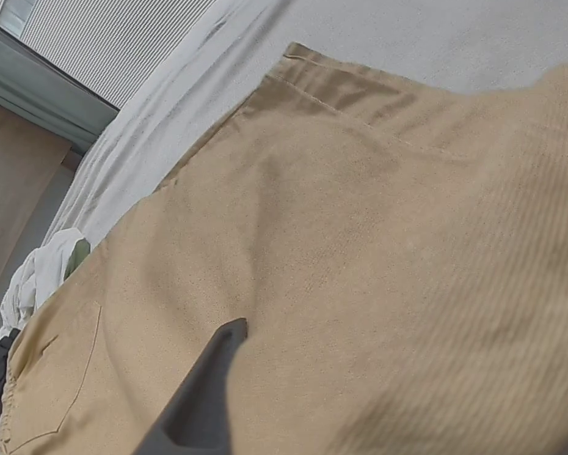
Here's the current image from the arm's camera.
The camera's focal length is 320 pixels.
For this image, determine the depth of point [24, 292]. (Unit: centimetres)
Looks like 41.9 centimetres.
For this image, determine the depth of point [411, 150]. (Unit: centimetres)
Looks like 10.1 centimetres.
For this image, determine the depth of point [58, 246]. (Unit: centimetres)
Looks like 43.9 centimetres.
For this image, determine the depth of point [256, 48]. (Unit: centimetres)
Looks like 28.3 centimetres.
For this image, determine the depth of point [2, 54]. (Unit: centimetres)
Looks like 78.0 centimetres.
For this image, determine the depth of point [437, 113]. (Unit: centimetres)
Looks like 10.0 centimetres.
